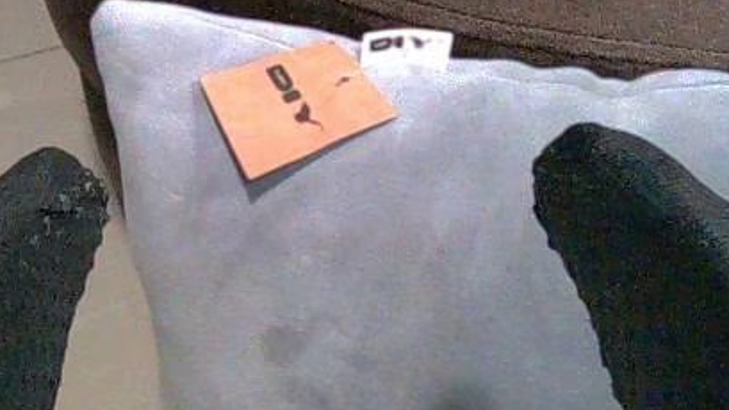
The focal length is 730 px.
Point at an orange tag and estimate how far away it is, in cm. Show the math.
Pixel: (286, 106)
Edges: (223, 130), (361, 69)
Span in pixels = √((361 - 223)² + (130 - 69)²) = 151 px
Actual span ≈ 5.1 cm
Distance = focal length · actual span / span in pixels = 730 · 5.1 / 151 = 24.7 cm
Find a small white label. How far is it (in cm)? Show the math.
Pixel: (389, 49)
Edges: (362, 48), (450, 50)
Span in pixels = √((450 - 362)² + (50 - 48)²) = 88 px
Actual span ≈ 2.9 cm
Distance = focal length · actual span / span in pixels = 730 · 2.9 / 88 = 24.1 cm
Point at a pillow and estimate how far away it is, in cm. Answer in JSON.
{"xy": [384, 382], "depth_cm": 21.2}
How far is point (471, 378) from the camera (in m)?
0.204
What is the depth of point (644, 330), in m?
0.079
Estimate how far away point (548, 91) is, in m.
0.228
